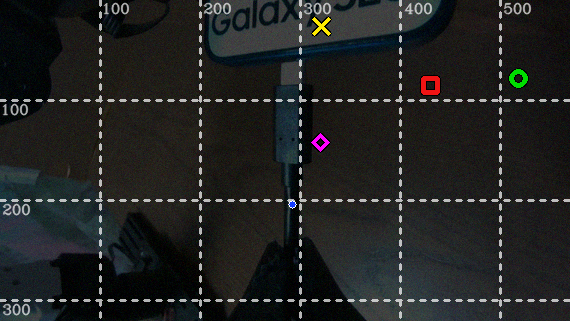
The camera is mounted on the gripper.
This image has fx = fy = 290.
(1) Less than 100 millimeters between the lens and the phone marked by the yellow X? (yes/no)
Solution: Yes
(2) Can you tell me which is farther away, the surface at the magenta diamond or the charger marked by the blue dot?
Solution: The surface at the magenta diamond
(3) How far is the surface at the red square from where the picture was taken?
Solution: About 260 millimeters
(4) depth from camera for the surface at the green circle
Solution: About 218 millimeters
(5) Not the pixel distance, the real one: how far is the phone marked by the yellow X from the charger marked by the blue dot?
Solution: About 51 millimeters
